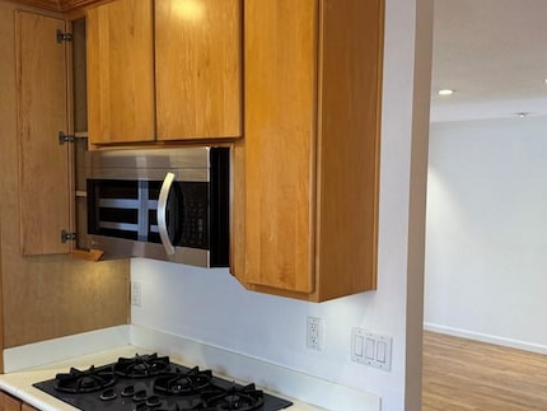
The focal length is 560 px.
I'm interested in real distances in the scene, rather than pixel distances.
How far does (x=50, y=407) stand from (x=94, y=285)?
2.44 ft

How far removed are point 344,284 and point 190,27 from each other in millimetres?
975

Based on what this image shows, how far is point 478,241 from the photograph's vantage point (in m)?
5.92

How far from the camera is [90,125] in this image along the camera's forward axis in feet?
7.50

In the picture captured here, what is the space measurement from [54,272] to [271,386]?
109 centimetres

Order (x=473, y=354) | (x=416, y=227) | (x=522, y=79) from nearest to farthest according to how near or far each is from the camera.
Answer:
(x=416, y=227)
(x=522, y=79)
(x=473, y=354)

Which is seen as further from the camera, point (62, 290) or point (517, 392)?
point (517, 392)

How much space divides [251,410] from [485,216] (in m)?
4.62

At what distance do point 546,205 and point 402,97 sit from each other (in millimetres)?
4321

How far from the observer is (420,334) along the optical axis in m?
1.83

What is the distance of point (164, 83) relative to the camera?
197 cm

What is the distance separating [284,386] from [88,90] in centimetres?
138

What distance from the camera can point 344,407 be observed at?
191 cm

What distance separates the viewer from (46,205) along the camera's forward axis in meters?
2.43

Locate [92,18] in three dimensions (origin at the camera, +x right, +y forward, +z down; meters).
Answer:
(-0.70, 2.26, -0.72)

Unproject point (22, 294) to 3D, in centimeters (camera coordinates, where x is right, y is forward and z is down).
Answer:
(-105, 240, 37)

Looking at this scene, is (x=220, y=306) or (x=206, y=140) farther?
(x=220, y=306)

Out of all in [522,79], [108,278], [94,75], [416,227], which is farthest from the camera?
[522,79]

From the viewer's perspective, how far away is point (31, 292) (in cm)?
243

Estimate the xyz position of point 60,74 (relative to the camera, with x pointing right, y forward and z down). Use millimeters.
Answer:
(-899, 2471, -552)

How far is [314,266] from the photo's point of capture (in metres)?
1.60

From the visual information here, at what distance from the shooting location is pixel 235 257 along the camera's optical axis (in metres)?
1.81

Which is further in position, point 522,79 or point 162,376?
point 522,79
